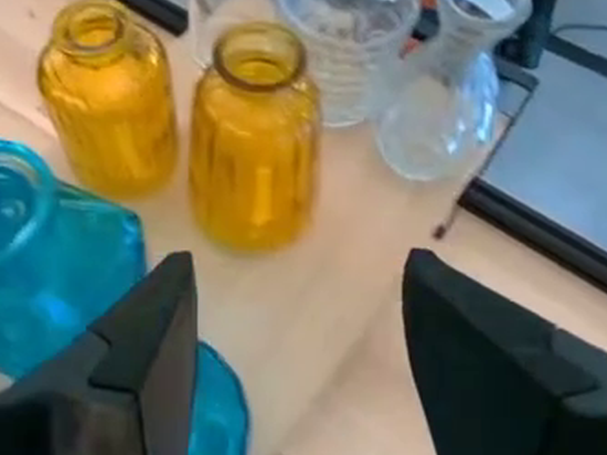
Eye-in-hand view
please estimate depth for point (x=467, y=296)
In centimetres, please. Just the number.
8.7
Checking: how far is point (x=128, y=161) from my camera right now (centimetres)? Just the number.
28.5
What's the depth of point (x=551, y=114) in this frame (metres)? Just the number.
1.645
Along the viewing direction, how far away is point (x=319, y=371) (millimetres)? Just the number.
276
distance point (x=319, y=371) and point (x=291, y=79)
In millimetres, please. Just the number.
132
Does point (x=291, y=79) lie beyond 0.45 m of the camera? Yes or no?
no
